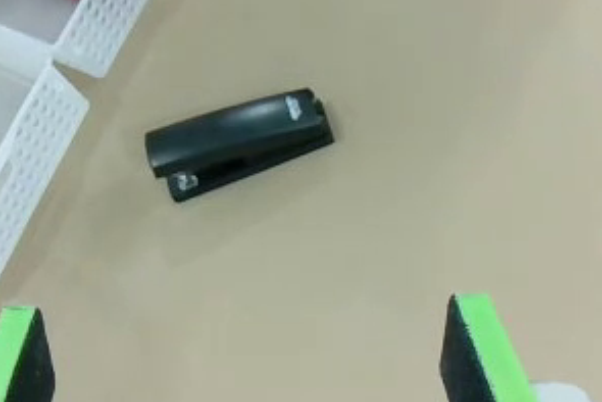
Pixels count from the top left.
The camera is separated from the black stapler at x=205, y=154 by 46.4 centimeters.
